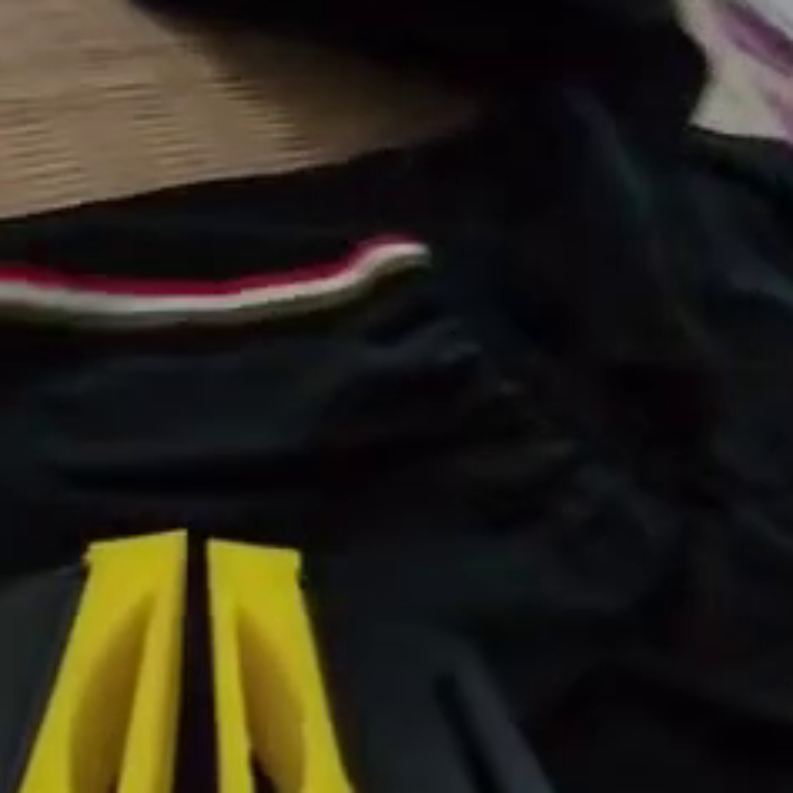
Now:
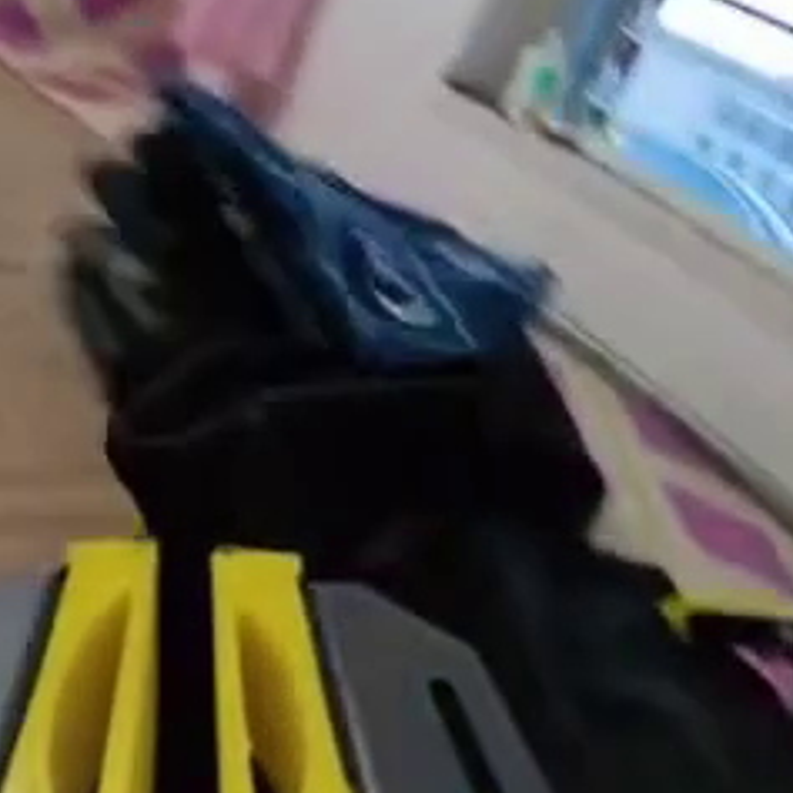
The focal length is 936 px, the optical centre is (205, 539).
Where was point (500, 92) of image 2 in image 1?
out of view
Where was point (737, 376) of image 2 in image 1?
out of view
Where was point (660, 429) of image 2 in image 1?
[749, 33]
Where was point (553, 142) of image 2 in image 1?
out of view
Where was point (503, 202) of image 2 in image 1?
out of view
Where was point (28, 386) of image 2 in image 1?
out of view
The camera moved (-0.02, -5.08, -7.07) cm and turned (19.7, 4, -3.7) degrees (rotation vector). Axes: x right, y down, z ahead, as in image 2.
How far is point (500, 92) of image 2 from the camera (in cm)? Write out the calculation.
Match in image 1: out of view, so can't triangulate
Depth by eye ≈ 151.7 cm
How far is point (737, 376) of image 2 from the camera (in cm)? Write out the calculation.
Match in image 1: out of view, so can't triangulate
Depth by eye ≈ 119.4 cm
